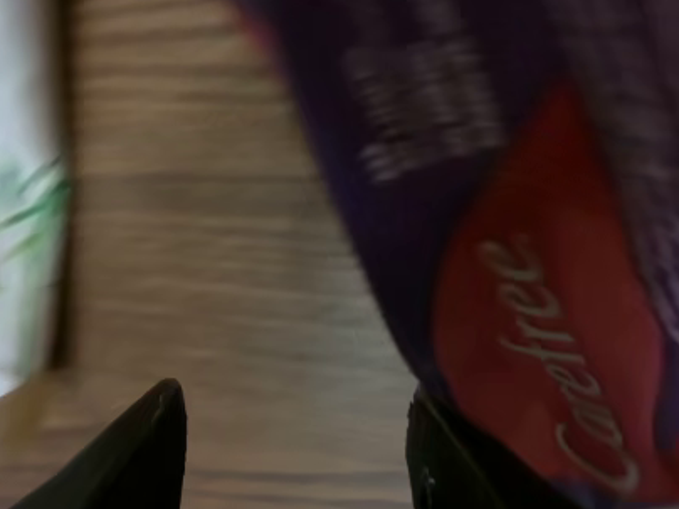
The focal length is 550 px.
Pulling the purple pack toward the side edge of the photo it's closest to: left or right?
right
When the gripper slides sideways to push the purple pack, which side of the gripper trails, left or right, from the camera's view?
left
